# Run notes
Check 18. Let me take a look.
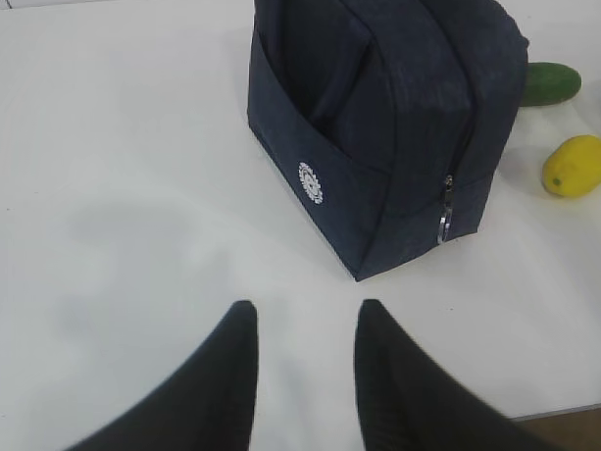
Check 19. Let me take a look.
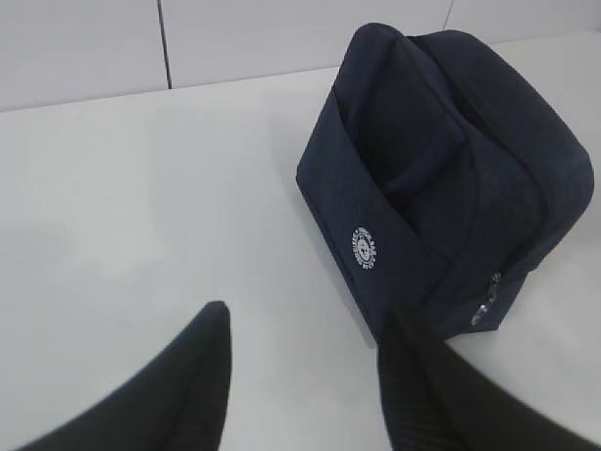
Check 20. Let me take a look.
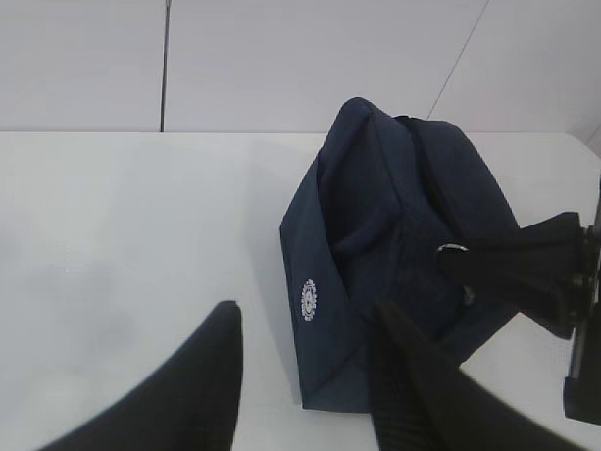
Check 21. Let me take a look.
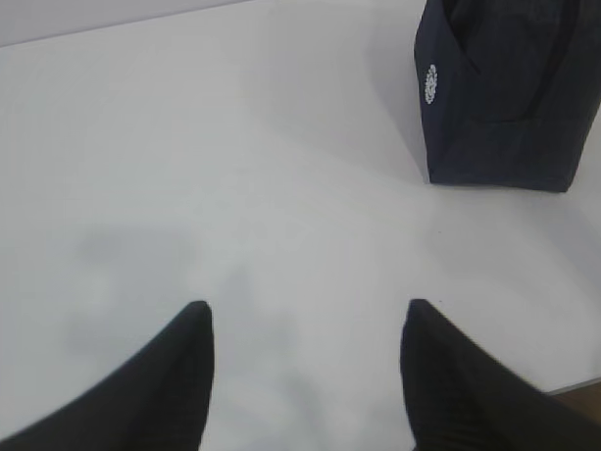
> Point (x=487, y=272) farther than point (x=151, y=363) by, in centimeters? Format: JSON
{"value_cm": 30.5}
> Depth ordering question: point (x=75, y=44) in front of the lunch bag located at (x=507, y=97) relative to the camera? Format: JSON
{"value": false}
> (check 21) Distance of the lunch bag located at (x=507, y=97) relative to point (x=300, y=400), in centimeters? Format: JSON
{"value_cm": 26.8}
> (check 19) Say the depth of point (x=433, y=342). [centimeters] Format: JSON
{"value_cm": 9.6}
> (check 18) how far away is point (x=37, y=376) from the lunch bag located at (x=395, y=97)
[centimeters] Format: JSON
{"value_cm": 30.9}
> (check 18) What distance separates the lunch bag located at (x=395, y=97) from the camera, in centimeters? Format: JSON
{"value_cm": 26.7}
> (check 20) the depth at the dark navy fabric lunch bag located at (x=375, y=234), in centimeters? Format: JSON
{"value_cm": 32.6}
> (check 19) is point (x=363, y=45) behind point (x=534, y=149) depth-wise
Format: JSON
{"value": true}
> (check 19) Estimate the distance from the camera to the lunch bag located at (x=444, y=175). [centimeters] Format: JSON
{"value_cm": 32.1}
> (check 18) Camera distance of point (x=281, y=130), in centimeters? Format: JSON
{"value_cm": 40.0}
